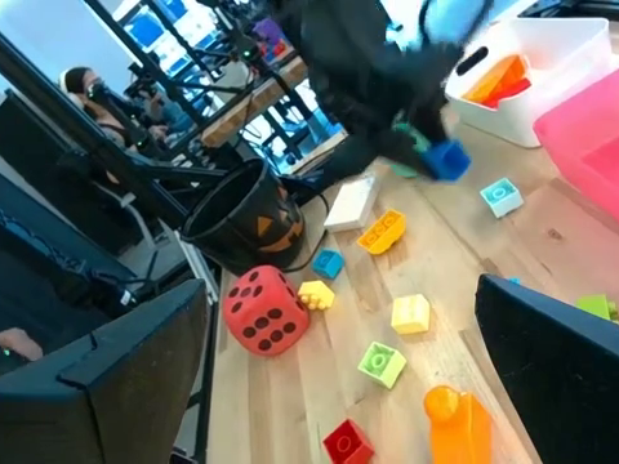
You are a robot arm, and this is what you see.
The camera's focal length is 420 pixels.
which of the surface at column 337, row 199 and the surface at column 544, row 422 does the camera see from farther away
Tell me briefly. The surface at column 337, row 199 is farther.
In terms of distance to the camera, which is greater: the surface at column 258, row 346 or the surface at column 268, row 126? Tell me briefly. The surface at column 268, row 126 is farther.
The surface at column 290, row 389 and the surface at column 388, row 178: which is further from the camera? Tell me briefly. The surface at column 388, row 178 is the farther one.
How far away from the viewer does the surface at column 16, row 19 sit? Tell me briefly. About 344.6 cm.
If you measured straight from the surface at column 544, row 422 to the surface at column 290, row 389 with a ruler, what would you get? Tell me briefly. About 42.5 cm apart.
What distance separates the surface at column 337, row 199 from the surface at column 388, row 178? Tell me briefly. 8.8 cm or so.
